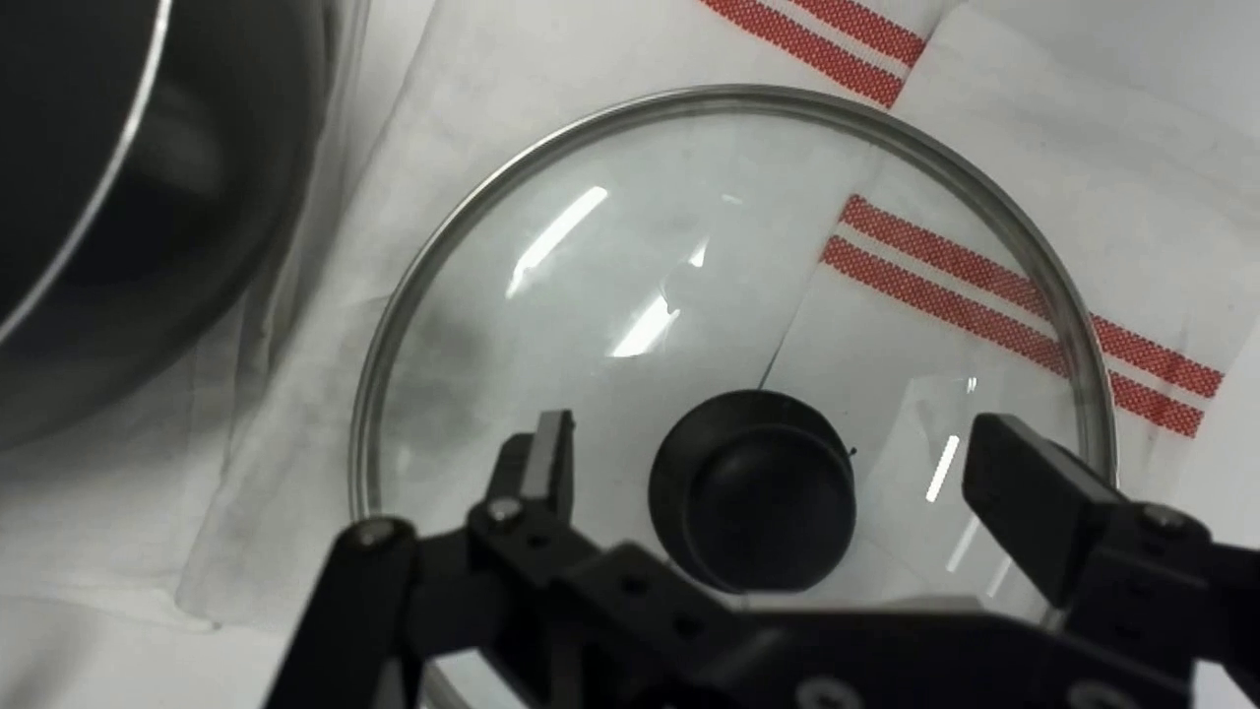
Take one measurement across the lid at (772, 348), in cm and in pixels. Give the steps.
Real span ≈ 24.3 cm
Edges: (411, 265), (1111, 427)
Apparent span = sqrt((1111 - 411)^2 + (427 - 265)^2) = 719 px
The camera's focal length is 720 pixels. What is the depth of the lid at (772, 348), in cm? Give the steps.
Depth = focal length * real span / apparent span = 720 * 24.3 / 719 = 24.3 cm
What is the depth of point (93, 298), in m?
0.151
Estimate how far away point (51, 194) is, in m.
0.238
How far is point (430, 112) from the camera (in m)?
0.241
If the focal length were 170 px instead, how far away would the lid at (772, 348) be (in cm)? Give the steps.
Depth = focal length * real span / apparent span = 170 * 24.3 / 719 = 5.7 cm
